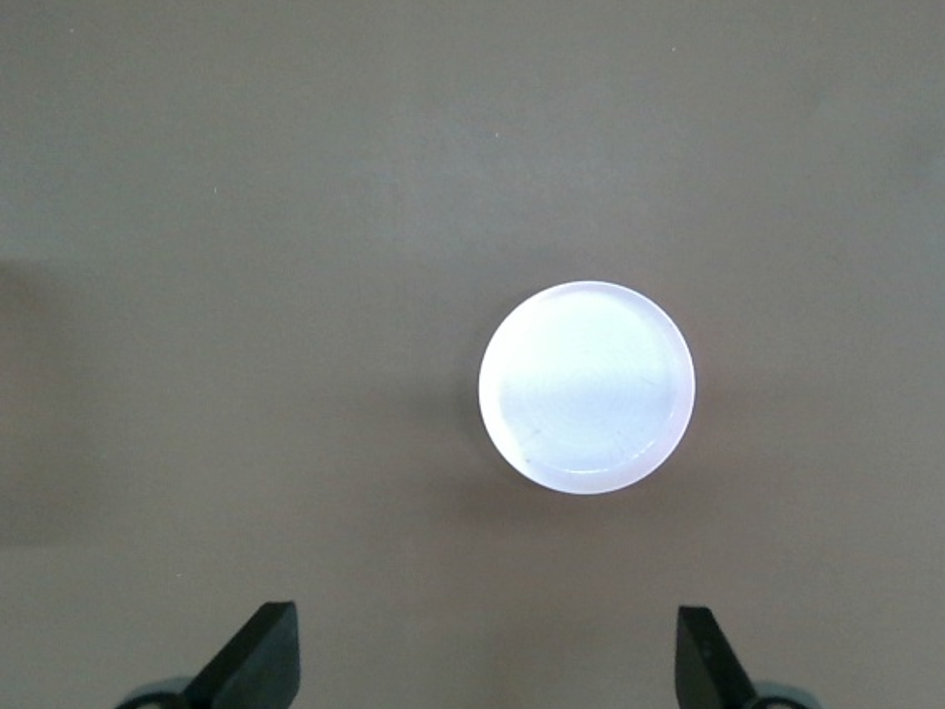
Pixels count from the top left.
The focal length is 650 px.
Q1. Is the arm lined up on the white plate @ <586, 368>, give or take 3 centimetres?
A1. No.

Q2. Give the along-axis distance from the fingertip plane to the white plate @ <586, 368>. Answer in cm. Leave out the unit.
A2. 40.5

